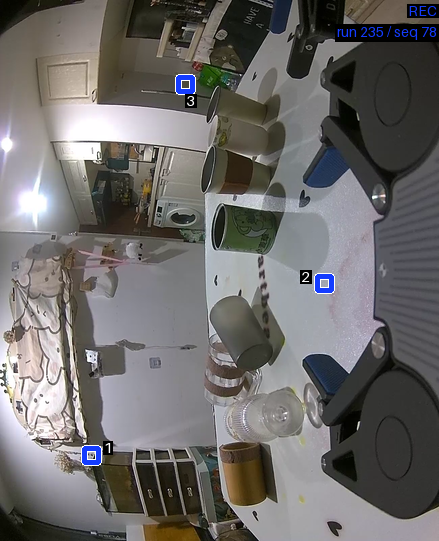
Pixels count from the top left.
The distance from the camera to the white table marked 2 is 27.3 centimetres.
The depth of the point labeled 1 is 82.7 centimetres.
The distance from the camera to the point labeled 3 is 165.1 centimetres.
